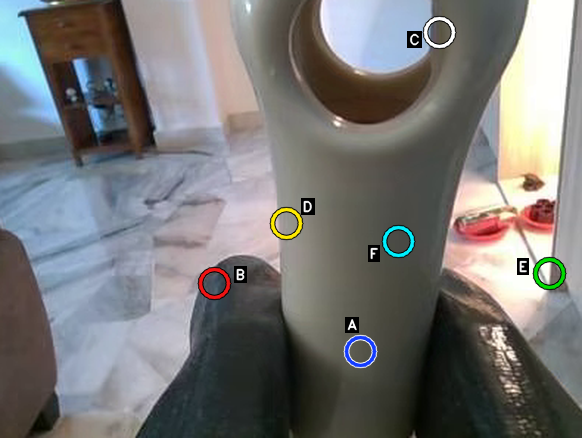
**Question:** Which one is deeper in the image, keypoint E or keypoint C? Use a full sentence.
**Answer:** Ranking keypoint C and keypoint E by depth, the farther comes out as keypoint E.

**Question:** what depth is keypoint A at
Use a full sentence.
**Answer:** From the viewpoint of this photo, keypoint A is 7.5 centimeters away.

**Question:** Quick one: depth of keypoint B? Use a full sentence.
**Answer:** Relative to the camera, keypoint B sits at a depth of 10.7 centimeters.

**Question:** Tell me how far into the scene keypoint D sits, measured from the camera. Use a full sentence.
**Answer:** Measured from the camera, keypoint D is 7.5 centimeters away.

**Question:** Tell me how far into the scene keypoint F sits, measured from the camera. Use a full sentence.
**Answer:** From where the picture was taken, keypoint F is about 6.7 centimeters away.

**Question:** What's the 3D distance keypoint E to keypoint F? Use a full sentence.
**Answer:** Keypoint F lies at a distance from keypoint E of about 143.7 centimeters.

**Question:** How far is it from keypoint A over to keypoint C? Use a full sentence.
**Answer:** The Euclidean distance from keypoint A to keypoint C measures 3.9 centimeters.

